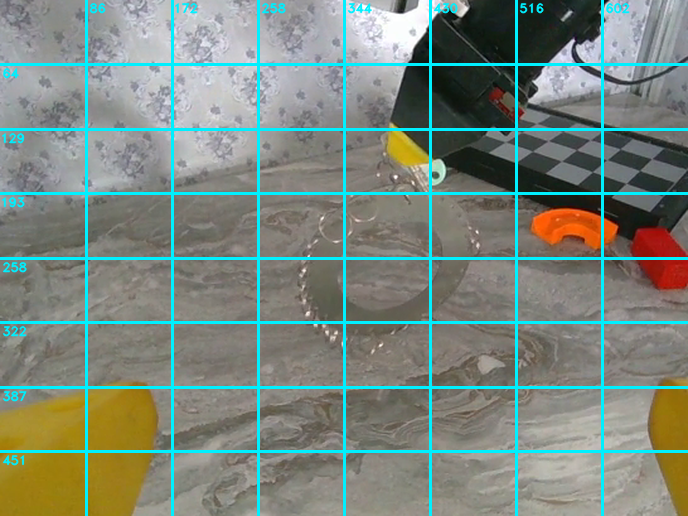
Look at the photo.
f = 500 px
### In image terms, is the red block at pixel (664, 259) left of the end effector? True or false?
False.

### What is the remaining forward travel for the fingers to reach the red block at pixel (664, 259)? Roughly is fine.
34 centimetres.

